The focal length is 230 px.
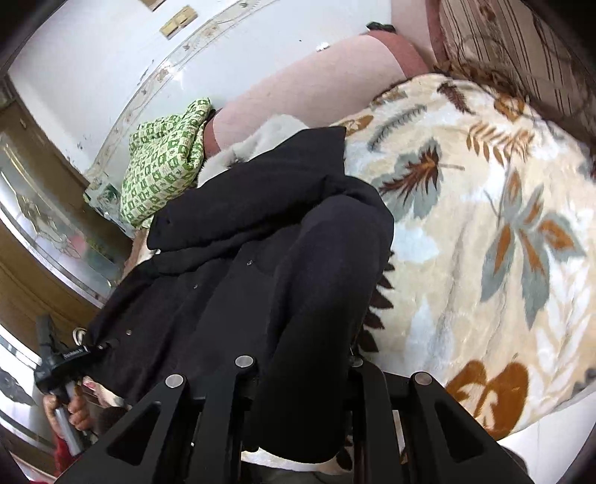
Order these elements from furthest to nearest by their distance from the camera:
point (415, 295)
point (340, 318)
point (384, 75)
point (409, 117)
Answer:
point (384, 75) > point (409, 117) > point (415, 295) > point (340, 318)

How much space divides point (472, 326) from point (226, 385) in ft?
0.558

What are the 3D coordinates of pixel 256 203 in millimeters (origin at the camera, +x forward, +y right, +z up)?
(299, -50, 71)

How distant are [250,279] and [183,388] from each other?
0.659ft

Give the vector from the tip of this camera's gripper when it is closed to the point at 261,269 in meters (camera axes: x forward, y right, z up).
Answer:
(0.135, -0.039, 0.022)

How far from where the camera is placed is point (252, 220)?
12.12 inches

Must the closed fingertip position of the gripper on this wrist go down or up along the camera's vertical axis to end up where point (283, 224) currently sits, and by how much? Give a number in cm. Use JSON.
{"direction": "up", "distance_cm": 7.9}

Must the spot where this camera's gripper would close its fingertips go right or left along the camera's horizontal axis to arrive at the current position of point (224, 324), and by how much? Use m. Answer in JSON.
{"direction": "left", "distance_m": 0.074}

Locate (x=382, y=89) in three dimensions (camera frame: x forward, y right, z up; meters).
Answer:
(0.483, 0.249, 0.472)

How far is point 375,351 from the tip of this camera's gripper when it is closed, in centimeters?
8.7

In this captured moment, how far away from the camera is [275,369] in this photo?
0.251 feet

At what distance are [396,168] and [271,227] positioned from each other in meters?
0.198

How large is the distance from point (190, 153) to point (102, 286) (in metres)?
0.912

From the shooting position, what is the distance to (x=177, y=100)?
749 millimetres

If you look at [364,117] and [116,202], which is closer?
[364,117]

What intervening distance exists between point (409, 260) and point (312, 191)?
136 millimetres

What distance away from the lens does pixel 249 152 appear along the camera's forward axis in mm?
531

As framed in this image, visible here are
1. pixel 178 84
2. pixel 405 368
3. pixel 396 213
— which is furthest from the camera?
pixel 178 84

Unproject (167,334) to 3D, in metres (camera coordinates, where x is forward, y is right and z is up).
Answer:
(0.271, -0.176, -0.108)

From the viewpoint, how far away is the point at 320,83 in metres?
0.511

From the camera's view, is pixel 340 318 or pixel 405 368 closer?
pixel 340 318

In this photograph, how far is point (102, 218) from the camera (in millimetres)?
965

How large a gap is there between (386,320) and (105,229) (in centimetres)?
143.6

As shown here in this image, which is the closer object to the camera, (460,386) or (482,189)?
(460,386)

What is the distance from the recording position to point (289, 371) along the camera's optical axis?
7.6 centimetres

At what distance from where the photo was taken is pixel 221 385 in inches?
2.68

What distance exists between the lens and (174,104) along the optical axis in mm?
758
